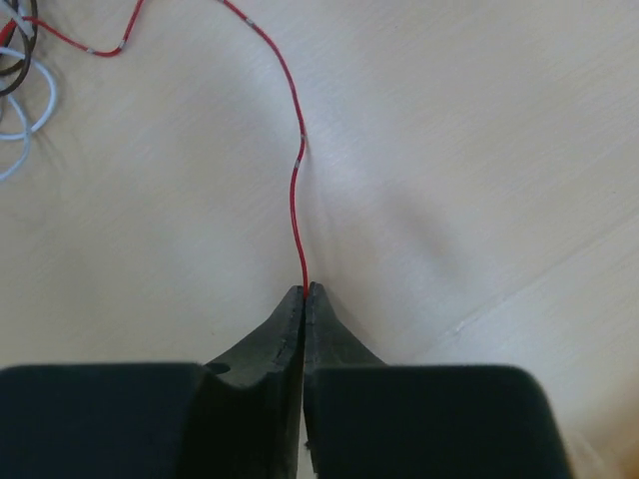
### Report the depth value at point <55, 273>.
16.1 cm

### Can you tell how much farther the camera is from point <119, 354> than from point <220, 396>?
12.3 cm

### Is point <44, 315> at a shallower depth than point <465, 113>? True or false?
False

